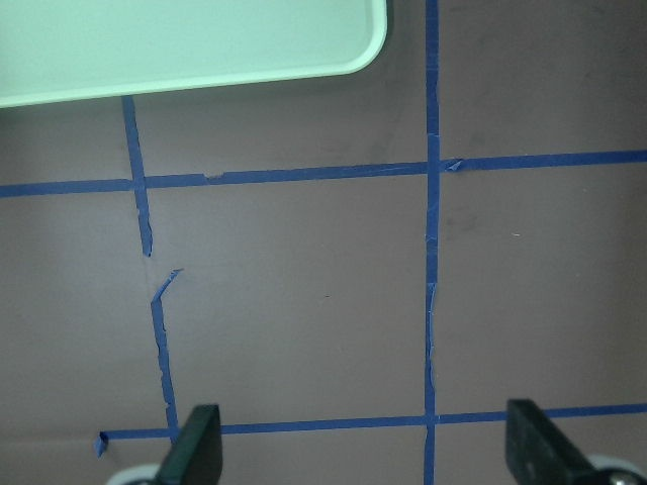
distance from camera to pixel (x=453, y=286) ... 41.3 cm.
range to pixel (x=286, y=465) ... 45.8 cm.
camera-nearest of pixel (x=272, y=289) and pixel (x=278, y=74) ... Pixel (x=278, y=74).
pixel (x=454, y=365) z distance from camera ... 43.3 cm.
further back: pixel (x=422, y=384) or pixel (x=534, y=71) ... Pixel (x=422, y=384).
distance between pixel (x=422, y=384) and pixel (x=286, y=465) ... 15.5 cm.
